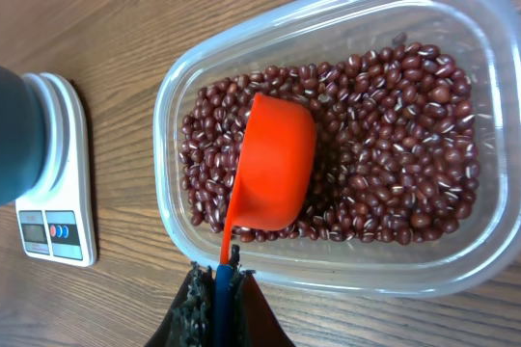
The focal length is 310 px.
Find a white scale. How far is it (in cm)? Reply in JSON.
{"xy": [53, 206], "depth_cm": 35.0}
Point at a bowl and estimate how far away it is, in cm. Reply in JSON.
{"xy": [311, 32], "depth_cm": 13.6}
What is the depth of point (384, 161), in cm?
14.6
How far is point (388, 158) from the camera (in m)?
0.145
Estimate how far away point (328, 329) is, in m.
0.196
